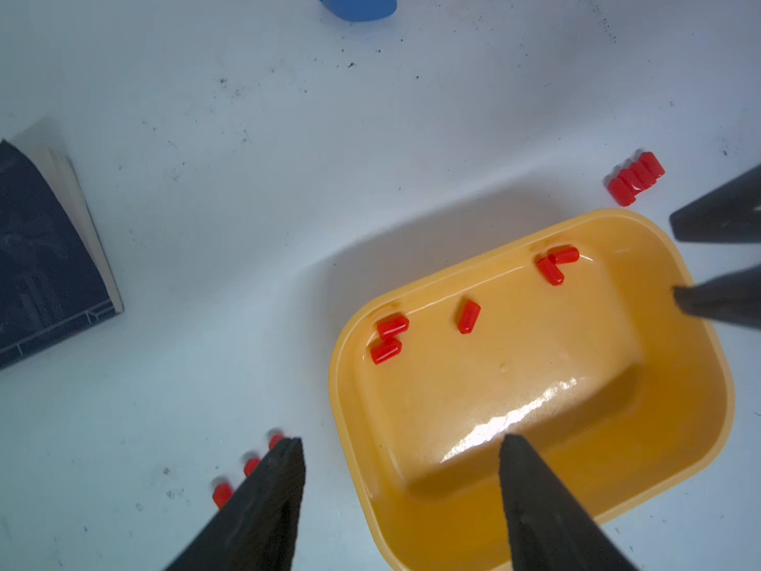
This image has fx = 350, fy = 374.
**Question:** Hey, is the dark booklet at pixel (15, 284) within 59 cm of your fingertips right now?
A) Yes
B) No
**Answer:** A

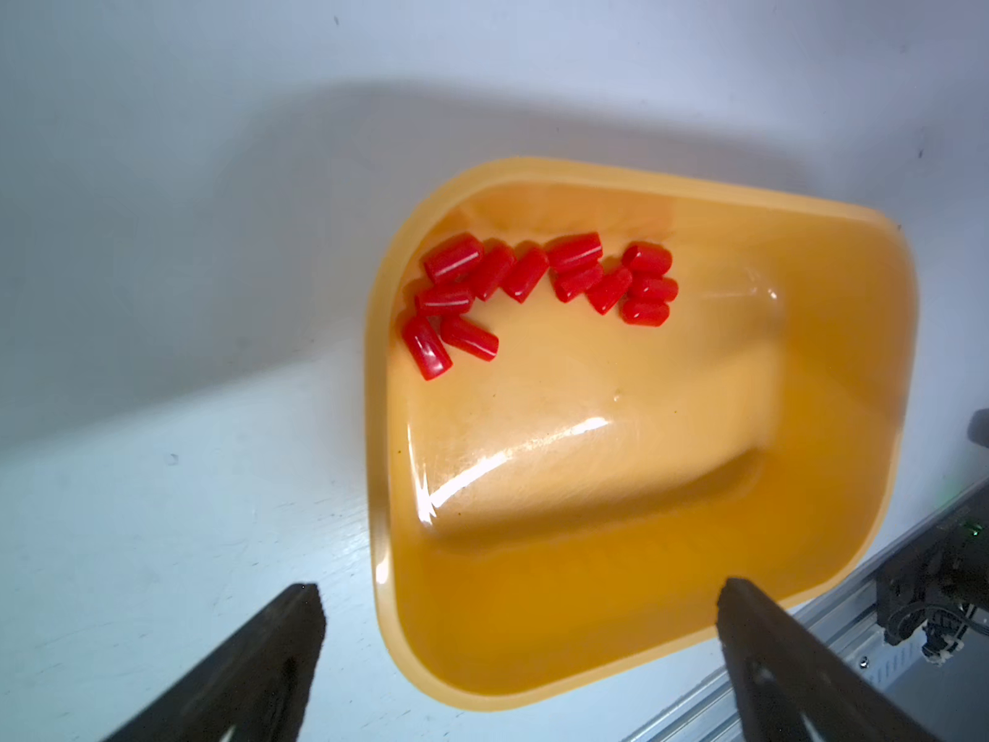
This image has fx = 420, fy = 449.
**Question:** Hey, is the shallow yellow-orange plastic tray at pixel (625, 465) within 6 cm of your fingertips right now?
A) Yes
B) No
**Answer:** B

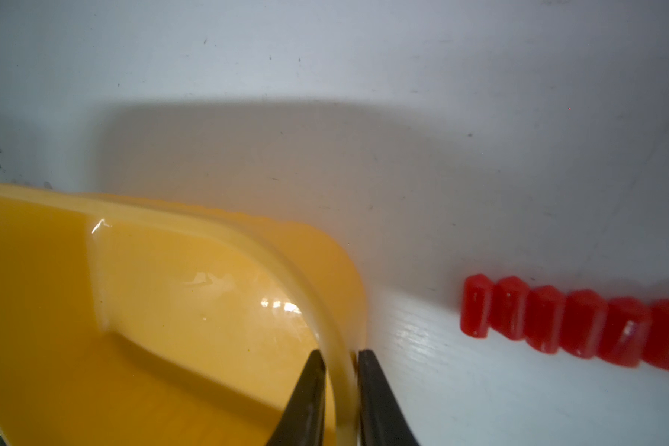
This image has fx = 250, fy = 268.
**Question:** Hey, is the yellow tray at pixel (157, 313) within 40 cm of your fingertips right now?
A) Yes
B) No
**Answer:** A

